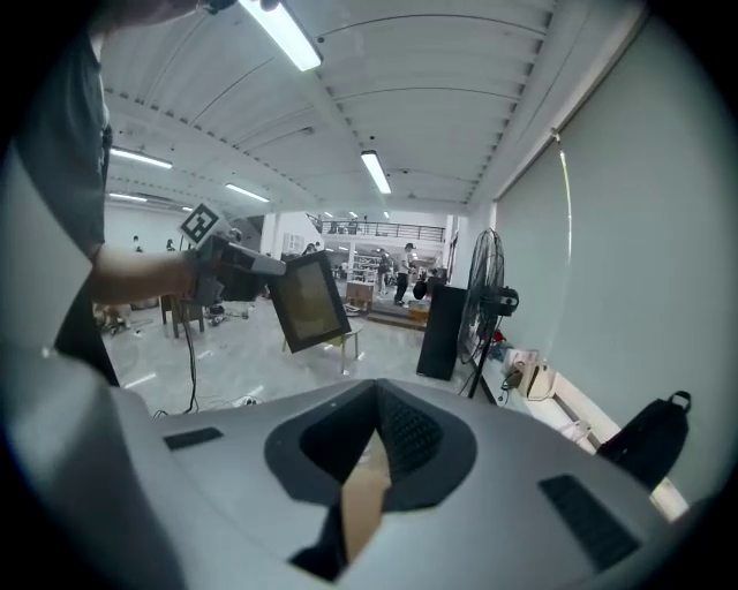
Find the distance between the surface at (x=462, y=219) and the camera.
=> approximately 4.08 meters
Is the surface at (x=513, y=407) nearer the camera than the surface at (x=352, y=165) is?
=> yep
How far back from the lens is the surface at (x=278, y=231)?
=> approximately 4.62 meters
